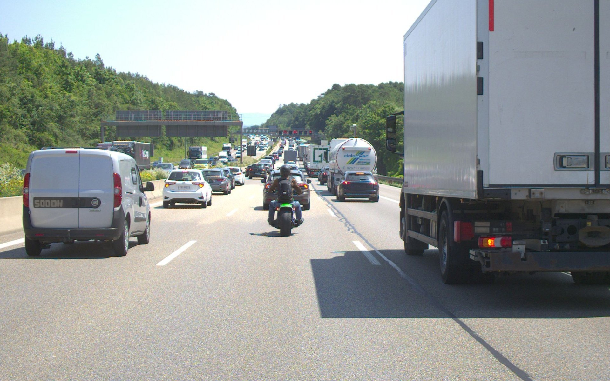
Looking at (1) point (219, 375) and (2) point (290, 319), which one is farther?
(2) point (290, 319)

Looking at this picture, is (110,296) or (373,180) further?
(373,180)

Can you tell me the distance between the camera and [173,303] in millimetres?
12341

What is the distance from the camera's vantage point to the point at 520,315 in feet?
38.0

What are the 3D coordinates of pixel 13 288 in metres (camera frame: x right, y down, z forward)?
(-3.69, 1.28, 13.87)

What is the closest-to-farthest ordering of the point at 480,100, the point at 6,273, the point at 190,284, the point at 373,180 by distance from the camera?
the point at 480,100 < the point at 190,284 < the point at 6,273 < the point at 373,180

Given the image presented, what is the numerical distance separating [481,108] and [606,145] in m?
1.49

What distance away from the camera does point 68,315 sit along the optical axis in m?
11.4

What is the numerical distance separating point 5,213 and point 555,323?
656 inches

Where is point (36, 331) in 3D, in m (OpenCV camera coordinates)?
(-2.53, 1.36, 10.31)

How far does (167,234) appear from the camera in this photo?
24.8 m

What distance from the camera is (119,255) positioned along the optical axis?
60.5 feet

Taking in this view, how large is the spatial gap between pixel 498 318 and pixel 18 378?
5364mm

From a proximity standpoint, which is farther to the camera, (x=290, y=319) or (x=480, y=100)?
(x=480, y=100)

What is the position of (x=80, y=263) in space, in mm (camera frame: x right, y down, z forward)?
(-3589, 1228, 17576)

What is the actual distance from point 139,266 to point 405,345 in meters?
8.25

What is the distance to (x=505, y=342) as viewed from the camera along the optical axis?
31.8 ft

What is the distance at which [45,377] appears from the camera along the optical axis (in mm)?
8003

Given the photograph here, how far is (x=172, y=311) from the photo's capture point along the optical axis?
11.7 meters

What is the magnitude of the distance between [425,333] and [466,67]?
13.2 feet

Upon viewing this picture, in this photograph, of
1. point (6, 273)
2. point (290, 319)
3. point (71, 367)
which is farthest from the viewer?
point (6, 273)

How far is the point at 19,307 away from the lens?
11.9 metres

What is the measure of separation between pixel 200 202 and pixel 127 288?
91.3 ft
